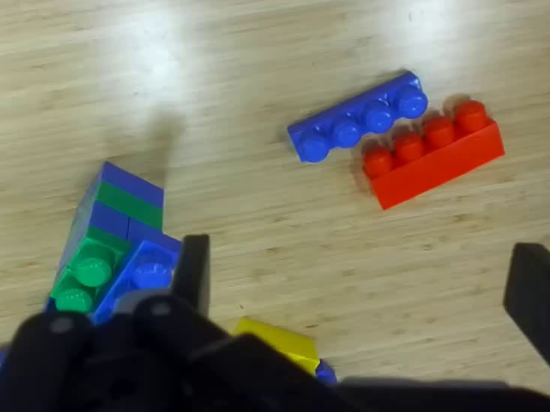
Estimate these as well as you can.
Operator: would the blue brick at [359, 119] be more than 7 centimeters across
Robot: no
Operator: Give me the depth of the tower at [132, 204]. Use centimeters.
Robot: About 47.7 centimeters from the camera.
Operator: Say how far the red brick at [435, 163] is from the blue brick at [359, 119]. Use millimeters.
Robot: About 90 millimeters apart.
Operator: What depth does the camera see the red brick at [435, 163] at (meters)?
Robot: Its depth is about 0.525 meters.
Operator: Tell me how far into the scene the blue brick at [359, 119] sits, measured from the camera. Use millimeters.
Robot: Around 499 millimeters.
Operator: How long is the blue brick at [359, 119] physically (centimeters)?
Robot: That's around 12.4 centimeters.
